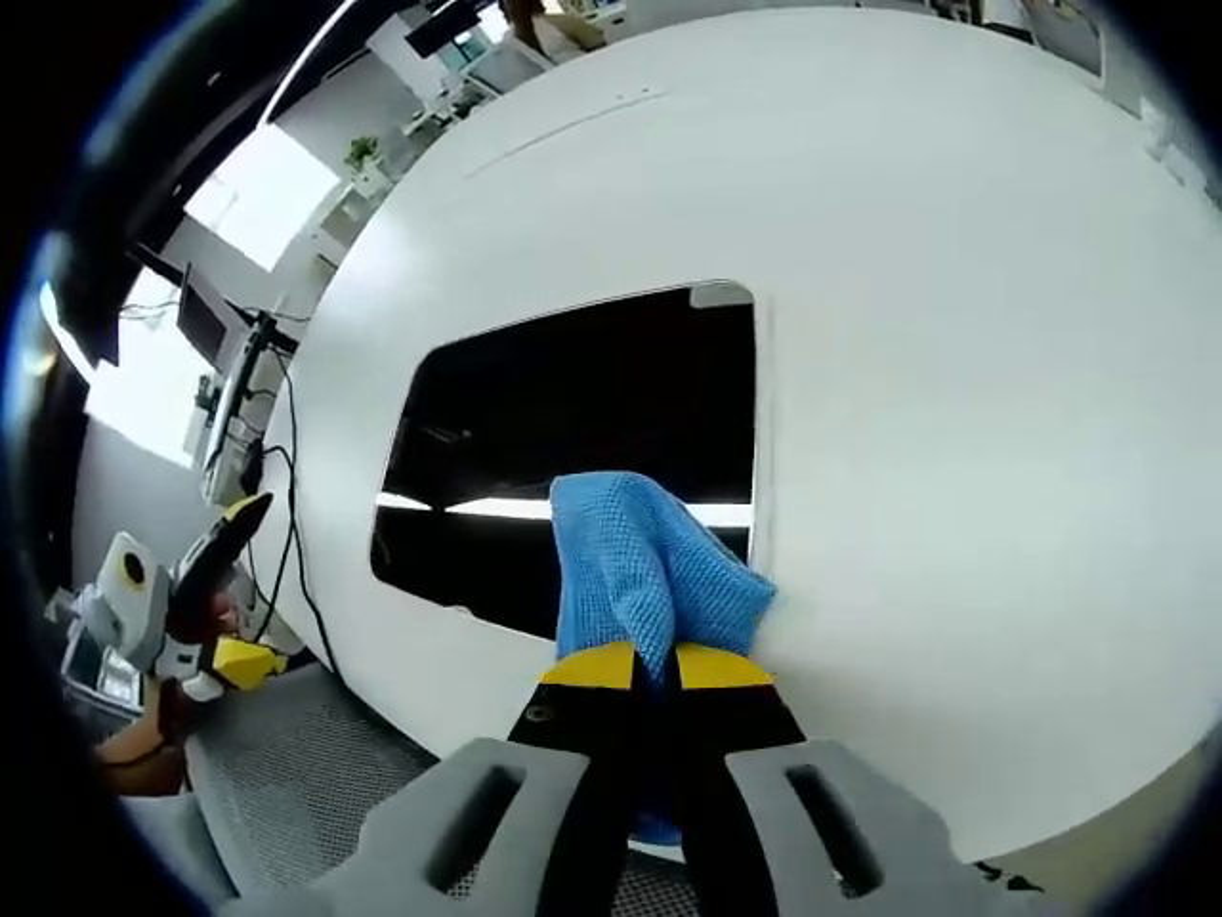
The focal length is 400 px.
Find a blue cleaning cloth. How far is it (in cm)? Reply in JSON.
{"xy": [646, 568], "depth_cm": 10.6}
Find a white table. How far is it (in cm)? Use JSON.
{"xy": [955, 287], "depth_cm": 12.0}
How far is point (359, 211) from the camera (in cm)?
268.9
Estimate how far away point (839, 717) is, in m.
0.099
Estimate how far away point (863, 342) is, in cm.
13.4
